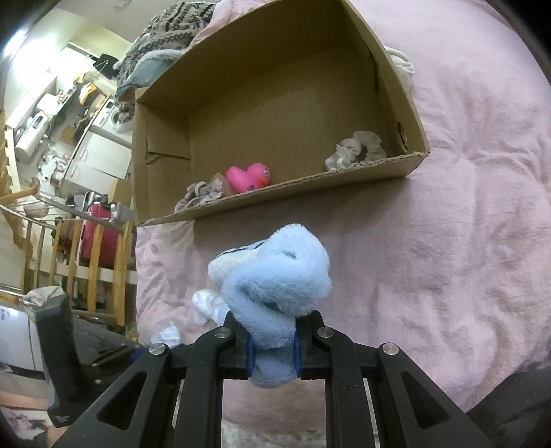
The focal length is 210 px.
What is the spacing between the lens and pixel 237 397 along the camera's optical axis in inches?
6.16

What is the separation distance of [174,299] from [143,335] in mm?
125

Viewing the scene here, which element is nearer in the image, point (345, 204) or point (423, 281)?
point (423, 281)

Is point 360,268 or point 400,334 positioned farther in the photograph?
point 360,268

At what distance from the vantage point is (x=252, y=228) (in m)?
0.23

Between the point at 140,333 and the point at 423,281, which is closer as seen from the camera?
the point at 423,281

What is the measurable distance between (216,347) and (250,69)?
0.29 m

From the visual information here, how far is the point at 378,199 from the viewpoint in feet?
0.53

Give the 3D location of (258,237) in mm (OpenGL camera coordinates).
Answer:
(-17, 1, -221)

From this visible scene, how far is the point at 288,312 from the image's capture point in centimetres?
8.1

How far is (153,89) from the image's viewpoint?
0.19 meters

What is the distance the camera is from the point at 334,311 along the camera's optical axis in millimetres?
159

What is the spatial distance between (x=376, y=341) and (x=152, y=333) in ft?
1.06

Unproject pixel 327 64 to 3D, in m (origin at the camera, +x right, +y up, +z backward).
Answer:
(0.063, 0.204, -0.180)

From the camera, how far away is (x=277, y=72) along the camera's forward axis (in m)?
0.21

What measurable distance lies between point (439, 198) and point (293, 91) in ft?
0.64

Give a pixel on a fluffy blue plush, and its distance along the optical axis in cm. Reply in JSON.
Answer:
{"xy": [272, 276], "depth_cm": 7.7}

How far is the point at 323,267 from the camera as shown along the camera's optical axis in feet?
0.26
